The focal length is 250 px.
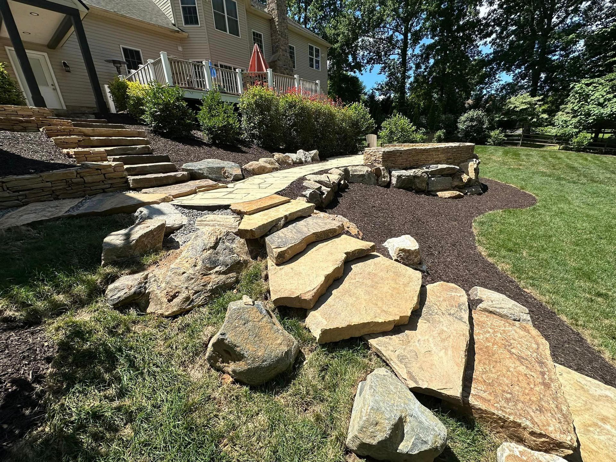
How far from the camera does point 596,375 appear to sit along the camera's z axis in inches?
90.4

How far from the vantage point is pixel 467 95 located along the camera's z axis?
1903cm

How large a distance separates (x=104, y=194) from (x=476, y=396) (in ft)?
16.4

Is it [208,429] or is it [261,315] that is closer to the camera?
[208,429]

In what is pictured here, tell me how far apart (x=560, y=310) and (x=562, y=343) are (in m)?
0.61

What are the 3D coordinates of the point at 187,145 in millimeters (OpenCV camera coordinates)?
(-3051, -2165, 6207)

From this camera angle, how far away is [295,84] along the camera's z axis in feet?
37.2

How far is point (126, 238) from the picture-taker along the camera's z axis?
2389 mm

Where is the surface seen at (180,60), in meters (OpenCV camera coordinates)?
(-4.24, -5.67, 8.15)

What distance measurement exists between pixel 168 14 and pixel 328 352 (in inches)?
603

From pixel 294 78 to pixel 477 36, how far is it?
17939mm

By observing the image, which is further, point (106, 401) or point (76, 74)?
point (76, 74)

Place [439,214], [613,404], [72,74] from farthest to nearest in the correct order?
[72,74], [439,214], [613,404]

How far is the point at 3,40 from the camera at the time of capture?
7.70 m

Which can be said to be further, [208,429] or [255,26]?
[255,26]

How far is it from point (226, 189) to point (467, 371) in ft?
13.0

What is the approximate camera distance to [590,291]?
330 centimetres

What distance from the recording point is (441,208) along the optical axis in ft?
18.3

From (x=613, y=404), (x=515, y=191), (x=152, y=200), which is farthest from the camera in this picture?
(x=515, y=191)

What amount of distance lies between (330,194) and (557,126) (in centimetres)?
1621

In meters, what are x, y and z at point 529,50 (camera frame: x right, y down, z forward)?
(15.42, -12.56, 17.06)

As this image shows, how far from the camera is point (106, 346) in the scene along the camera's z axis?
169 cm

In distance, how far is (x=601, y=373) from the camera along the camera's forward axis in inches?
91.3
